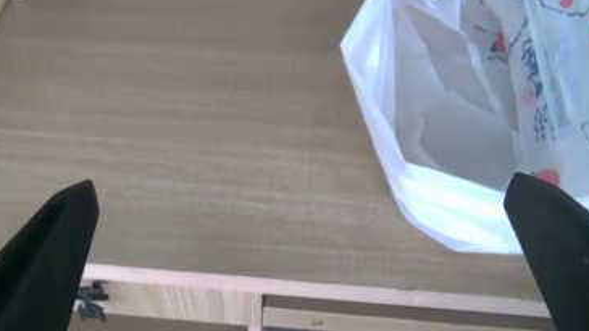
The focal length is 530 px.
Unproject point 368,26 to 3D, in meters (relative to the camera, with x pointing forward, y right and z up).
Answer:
(0.464, 0.062, 0.116)

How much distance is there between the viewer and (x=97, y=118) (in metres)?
0.489

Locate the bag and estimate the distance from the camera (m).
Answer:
[501, 79], 0.548 m

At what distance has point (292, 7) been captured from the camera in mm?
616

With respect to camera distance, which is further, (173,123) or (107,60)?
(107,60)

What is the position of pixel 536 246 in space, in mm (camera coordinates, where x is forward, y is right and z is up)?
(118, 53, -18)

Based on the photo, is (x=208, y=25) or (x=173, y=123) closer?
(x=173, y=123)

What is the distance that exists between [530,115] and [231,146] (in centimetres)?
27.3

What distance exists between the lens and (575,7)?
1.564 ft

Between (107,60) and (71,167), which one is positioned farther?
(107,60)

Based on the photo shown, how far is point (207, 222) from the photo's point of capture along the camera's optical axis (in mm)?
429

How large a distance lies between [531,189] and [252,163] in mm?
361

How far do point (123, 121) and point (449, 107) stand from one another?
0.308 metres

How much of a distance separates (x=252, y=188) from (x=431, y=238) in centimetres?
15.4

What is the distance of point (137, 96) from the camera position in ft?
1.677

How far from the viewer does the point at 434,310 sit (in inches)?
19.39

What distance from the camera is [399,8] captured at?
556mm

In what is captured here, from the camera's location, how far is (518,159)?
497mm
